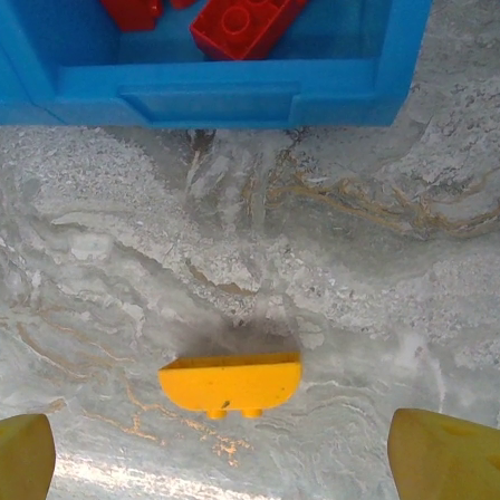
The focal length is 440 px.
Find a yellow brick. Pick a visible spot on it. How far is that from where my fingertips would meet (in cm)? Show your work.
Where the fingertips would meet: pixel (221, 433), depth ~ 9.3 cm
Yellow brick: pixel (230, 383), depth ~ 18.8 cm
Ahead = object depth - fingertip depth = 18.8 - 9.3 = 9.5 cm
Right of the fingertips ~ 0.5 cm
Down from the fingertips ~ 1.4 cm
Total distance = sqrt(ahead**2 + right**2 + down**2) = sqrt(9.5**2 + 0.5**2 + 1.4**2) = 9.6 cm
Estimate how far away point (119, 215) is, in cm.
23.5
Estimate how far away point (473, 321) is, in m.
0.199
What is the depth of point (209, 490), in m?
0.220
